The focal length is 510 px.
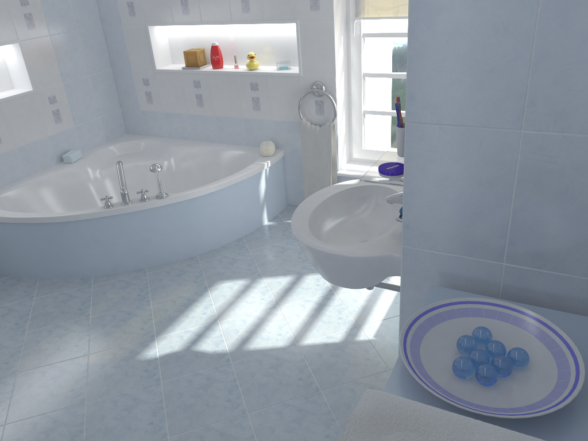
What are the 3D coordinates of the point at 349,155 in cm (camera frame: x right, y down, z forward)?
(41, -48, 376)

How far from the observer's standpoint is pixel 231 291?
296 centimetres

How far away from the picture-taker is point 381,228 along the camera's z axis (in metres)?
2.03

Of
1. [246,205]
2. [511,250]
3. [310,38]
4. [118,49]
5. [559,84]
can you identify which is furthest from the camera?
[118,49]

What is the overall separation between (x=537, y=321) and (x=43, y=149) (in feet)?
11.8

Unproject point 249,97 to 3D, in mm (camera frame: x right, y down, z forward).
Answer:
(-323, -893, 3694)

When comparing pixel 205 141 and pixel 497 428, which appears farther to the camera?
pixel 205 141

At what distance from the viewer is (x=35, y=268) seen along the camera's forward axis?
10.5 feet

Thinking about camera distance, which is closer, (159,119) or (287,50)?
(287,50)

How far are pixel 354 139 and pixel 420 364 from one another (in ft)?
9.17

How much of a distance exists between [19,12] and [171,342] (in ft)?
8.14

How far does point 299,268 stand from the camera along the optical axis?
313 cm

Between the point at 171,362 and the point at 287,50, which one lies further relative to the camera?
the point at 287,50

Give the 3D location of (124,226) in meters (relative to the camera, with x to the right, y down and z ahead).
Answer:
(-1.04, 0.04, 3.11)

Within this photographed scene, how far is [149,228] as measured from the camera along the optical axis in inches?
124

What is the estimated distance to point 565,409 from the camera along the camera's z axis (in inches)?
36.9

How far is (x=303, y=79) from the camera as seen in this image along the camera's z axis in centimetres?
344

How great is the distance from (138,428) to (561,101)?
196cm

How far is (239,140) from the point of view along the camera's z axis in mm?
3905

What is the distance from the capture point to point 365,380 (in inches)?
89.4

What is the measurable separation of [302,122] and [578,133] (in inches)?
102

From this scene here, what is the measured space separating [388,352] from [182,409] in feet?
3.20

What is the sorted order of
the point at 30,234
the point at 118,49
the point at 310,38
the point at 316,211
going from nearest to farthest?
the point at 316,211
the point at 30,234
the point at 310,38
the point at 118,49
